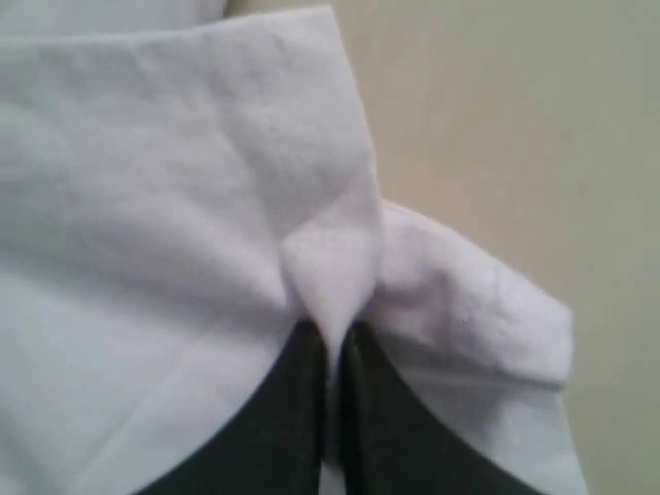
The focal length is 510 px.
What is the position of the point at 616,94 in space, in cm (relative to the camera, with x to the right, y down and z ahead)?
(6.5, -2.9, 11.5)

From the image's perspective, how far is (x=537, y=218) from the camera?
12.1cm

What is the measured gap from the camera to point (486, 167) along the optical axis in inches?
4.76

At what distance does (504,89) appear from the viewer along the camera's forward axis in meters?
0.12

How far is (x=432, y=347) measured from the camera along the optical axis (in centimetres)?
11.5

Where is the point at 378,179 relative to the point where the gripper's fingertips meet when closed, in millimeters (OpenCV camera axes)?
(11, -43, 4)

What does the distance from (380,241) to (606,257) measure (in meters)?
0.05

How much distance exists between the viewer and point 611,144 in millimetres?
117

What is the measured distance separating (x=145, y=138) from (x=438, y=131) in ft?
0.23

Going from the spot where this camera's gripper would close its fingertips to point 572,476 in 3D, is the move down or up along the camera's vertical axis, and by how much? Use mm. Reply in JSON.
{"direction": "down", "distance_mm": 29}

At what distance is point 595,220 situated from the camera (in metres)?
0.12

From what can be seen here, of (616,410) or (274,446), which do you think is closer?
(274,446)

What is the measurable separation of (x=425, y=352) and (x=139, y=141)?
8.5 centimetres

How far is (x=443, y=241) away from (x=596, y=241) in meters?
0.04

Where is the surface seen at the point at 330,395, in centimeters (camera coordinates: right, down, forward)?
(0.1, 3.7, 11.0)

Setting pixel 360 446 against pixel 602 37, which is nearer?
pixel 360 446

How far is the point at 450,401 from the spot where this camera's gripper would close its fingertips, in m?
0.03

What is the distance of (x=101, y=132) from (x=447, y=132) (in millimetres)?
84

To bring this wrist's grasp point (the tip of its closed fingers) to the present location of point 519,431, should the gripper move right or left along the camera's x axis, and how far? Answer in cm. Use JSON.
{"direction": "right", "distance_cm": 4.3}

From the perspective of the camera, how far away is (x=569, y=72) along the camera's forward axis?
0.12 metres

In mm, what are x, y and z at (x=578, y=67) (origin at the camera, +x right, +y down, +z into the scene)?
(56, -35, 115)

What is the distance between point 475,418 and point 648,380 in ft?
0.15

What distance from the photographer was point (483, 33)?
0.12 m

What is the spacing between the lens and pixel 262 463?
65mm

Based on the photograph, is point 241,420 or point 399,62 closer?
point 241,420
